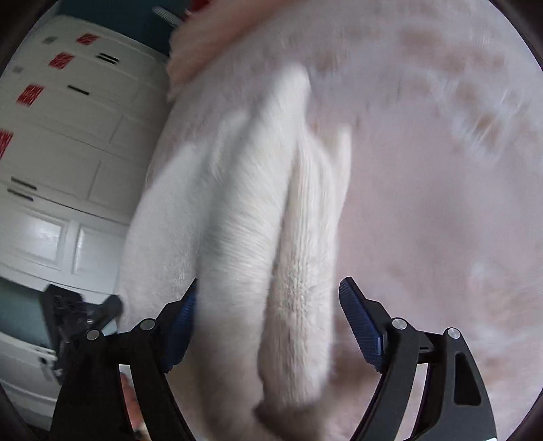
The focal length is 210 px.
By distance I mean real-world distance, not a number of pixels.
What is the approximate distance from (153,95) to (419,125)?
1803 mm

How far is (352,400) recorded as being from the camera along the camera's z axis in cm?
9.1

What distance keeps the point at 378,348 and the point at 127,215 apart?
1.347 meters

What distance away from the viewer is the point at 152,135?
1205 millimetres

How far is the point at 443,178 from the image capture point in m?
0.092

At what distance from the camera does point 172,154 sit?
0.445 metres

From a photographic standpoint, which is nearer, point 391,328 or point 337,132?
point 391,328

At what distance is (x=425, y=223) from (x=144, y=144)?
60.67 inches

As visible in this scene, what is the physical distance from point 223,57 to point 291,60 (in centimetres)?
46.1

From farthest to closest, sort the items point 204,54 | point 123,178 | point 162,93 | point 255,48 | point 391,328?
point 162,93 → point 123,178 → point 204,54 → point 255,48 → point 391,328

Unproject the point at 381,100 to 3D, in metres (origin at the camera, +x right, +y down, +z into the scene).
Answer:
(0.086, -0.102, 0.130)

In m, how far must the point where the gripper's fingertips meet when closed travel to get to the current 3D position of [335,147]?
0.110

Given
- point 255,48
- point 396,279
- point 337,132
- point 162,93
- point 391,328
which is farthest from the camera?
point 162,93

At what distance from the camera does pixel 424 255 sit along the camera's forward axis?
3.64 inches

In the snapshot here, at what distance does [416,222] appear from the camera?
3.92 inches

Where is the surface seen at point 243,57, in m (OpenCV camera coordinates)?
(-0.075, -0.417, 0.384)

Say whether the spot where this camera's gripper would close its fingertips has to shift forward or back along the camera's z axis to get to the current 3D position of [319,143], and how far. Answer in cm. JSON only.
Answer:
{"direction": "forward", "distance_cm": 2.8}

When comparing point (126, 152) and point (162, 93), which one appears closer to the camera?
point (126, 152)

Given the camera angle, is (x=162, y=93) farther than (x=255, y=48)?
Yes

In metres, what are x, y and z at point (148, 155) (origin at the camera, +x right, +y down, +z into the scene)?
(-0.846, -0.485, 1.174)

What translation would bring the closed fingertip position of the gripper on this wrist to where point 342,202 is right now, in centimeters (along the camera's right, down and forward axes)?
(4.5, -5.4, 0.6)

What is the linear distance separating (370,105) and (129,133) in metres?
1.509

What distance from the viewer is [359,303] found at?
0.085 m

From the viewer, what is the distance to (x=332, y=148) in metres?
0.149

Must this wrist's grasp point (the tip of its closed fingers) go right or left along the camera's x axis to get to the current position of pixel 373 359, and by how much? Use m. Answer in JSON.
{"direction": "right", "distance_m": 0.037}

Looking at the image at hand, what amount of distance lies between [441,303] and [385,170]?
0.088 meters

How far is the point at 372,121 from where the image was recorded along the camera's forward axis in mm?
132
